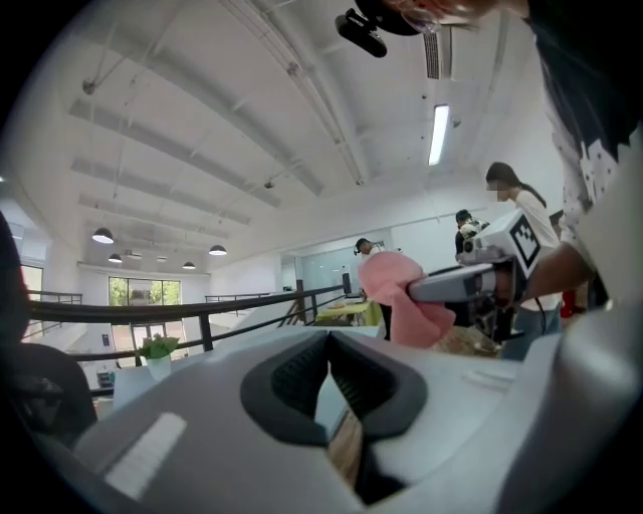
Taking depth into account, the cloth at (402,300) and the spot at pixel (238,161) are 406 cm apart.
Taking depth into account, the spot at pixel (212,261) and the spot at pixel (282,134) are 573 cm apart.
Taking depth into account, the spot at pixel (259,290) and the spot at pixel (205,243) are 303 cm apart.
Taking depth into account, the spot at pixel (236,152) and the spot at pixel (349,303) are 376 cm apart.
